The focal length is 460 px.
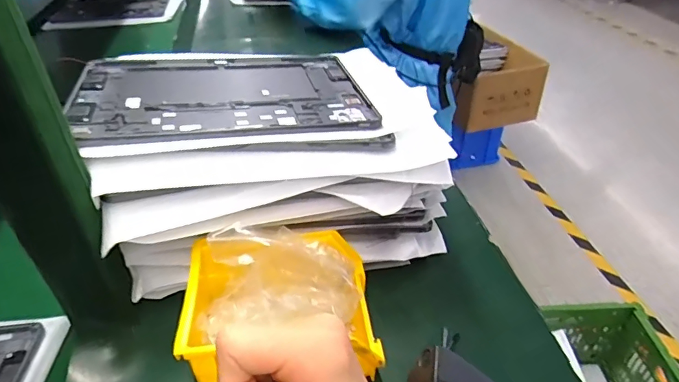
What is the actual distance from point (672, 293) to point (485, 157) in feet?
2.437

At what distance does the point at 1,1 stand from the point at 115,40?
82.0 cm

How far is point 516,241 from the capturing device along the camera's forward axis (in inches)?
56.62

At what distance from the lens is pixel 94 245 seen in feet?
1.048

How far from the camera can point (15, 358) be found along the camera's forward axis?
14.31 inches

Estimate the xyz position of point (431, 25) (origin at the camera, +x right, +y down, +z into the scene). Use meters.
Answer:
(0.210, -0.380, 1.049)

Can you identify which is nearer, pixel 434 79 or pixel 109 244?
pixel 109 244

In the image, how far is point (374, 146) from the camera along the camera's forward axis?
1.220ft

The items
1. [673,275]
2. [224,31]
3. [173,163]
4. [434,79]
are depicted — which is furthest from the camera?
[673,275]

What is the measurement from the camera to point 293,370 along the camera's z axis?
207 mm

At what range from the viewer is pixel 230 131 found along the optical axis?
0.369 metres

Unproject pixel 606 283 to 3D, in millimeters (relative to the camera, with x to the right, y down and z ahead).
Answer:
(778, 269, 1335)

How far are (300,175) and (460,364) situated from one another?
0.607 feet

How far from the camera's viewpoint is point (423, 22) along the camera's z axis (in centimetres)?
104.0

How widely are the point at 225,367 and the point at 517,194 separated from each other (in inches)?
60.72

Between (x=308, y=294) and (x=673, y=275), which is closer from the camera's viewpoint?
(x=308, y=294)

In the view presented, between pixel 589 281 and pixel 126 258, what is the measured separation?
133.1 cm

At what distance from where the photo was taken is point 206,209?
35.7cm

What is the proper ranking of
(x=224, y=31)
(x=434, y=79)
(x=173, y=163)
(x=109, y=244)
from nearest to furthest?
(x=109, y=244) < (x=173, y=163) < (x=224, y=31) < (x=434, y=79)

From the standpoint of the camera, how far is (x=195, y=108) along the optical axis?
0.395 metres

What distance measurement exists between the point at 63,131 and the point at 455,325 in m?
0.335

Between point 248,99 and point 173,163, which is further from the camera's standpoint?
point 248,99

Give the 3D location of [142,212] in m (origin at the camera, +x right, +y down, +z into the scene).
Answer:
(-0.147, 0.016, 0.342)
